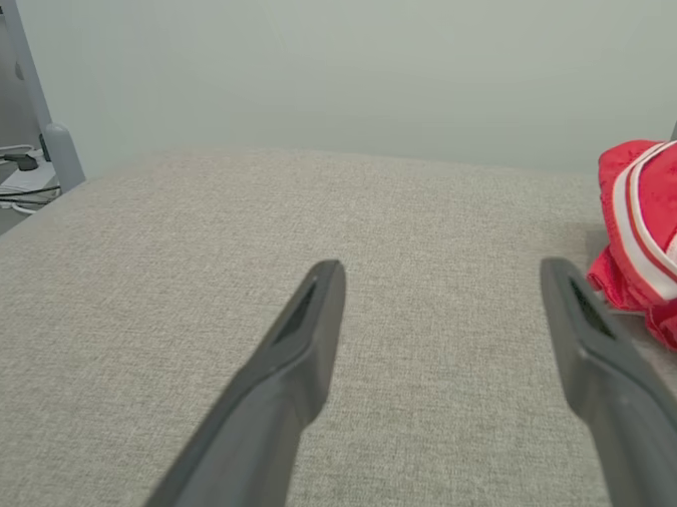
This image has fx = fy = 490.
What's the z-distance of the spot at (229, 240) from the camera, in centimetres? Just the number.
34.4
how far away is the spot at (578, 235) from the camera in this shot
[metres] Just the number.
0.319
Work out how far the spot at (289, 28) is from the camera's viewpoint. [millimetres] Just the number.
700
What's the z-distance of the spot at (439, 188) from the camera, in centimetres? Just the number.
40.2
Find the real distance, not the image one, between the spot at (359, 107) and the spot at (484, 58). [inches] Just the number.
7.8
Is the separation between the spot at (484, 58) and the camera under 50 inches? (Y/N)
Y.
